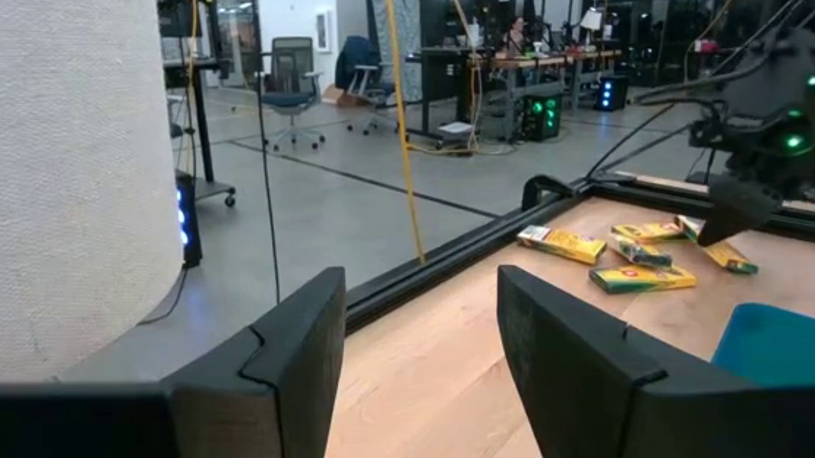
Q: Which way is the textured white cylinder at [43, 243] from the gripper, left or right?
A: left
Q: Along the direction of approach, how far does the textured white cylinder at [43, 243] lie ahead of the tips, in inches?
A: 0.9
